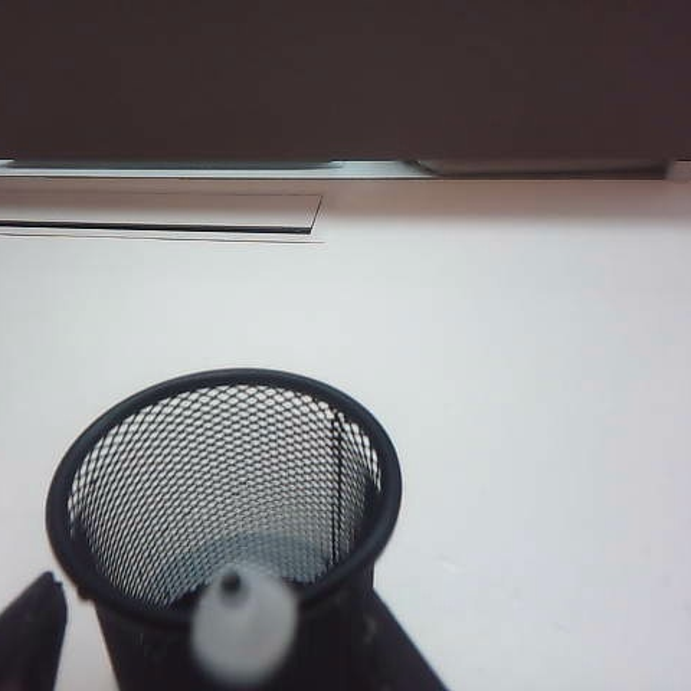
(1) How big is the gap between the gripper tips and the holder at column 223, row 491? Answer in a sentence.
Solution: The distance from the fingertips to the holder at column 223, row 491 is 5.2 inches.
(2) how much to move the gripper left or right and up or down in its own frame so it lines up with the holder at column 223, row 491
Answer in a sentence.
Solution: The sideways and vertical offset from the gripper's axis to the holder at column 223, row 491 is 0.3 inches to the left and 3.2 inches down.
